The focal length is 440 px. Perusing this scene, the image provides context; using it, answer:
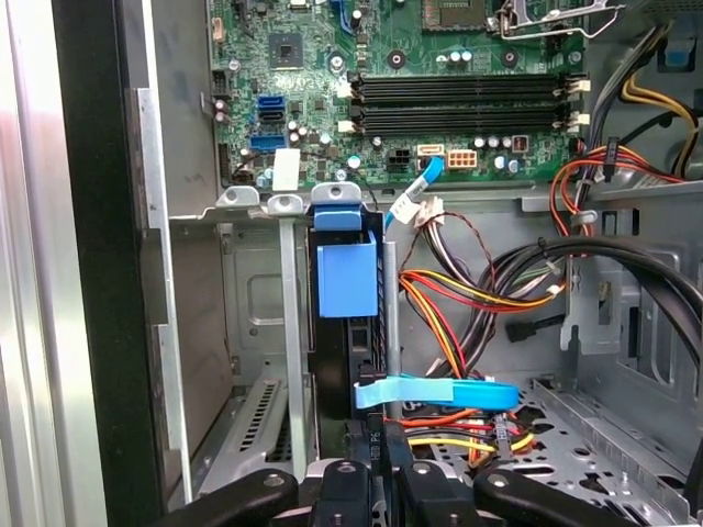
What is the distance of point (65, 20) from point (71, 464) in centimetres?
31.8

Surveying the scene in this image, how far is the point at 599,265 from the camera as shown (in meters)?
0.256

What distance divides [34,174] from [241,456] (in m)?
0.249

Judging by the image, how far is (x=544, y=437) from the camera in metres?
0.244

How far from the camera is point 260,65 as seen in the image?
10.92 inches

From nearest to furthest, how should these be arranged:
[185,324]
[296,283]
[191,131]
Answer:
1. [296,283]
2. [185,324]
3. [191,131]

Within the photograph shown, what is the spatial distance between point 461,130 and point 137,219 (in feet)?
0.700

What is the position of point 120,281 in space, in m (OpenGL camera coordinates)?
(-0.073, -0.004, -0.135)

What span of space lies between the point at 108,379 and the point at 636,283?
0.329 meters

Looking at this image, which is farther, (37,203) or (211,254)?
(37,203)

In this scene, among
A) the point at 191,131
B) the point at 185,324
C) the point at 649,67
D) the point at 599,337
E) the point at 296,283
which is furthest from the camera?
the point at 649,67

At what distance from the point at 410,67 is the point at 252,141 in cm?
11.3

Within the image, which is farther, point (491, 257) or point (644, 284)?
point (491, 257)

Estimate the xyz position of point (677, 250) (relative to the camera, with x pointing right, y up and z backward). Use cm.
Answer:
(16.1, 0.9, -21.3)

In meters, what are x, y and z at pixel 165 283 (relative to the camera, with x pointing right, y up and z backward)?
(-0.062, -0.005, -0.145)

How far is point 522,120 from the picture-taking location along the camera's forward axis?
0.280 meters

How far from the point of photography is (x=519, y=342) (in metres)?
0.318

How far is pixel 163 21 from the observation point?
201 mm

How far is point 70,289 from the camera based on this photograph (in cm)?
30.8

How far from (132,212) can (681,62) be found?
1.170 feet

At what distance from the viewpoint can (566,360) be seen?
320 millimetres

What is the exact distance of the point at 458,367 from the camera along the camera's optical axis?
0.801 feet
